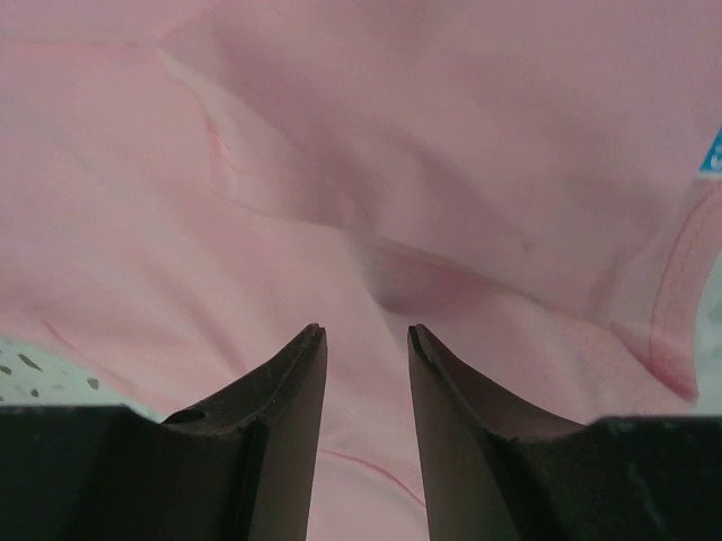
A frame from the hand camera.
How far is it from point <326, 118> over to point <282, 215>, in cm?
4.4 cm.
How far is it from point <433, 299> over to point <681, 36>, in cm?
11.2 cm.
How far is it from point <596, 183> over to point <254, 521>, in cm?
13.5 cm.
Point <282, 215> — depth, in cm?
18.0 cm.
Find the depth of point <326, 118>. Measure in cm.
15.6 cm.
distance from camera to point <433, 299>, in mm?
179 mm.
